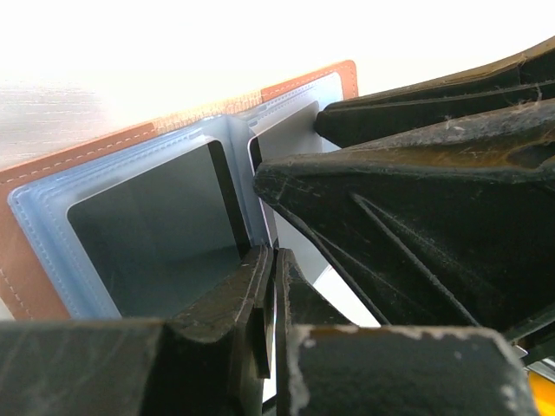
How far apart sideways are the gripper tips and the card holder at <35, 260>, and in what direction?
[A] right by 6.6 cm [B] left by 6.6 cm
[B] left by 6.6 cm
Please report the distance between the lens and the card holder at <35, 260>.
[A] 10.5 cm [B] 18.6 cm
[A] 10.5 cm
